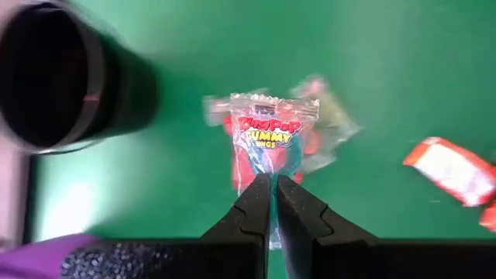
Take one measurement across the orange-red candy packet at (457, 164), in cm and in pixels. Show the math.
Actual span ≈ 4.2 cm
Edges: (441, 188), (467, 150)
Span in pixels = √((467 - 441)² + (188 - 150)²) = 46 px
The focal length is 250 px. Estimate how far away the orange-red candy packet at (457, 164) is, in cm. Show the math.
Depth = focal length × actual span / span in pixels = 250 × 4.2 / 46 = 22.8 cm
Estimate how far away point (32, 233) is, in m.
0.409
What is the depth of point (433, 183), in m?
0.253
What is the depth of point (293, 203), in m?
0.077
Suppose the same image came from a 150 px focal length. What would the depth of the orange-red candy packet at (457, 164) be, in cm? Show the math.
Depth = focal length × actual span / span in pixels = 150 × 4.2 / 46 = 13.7 cm
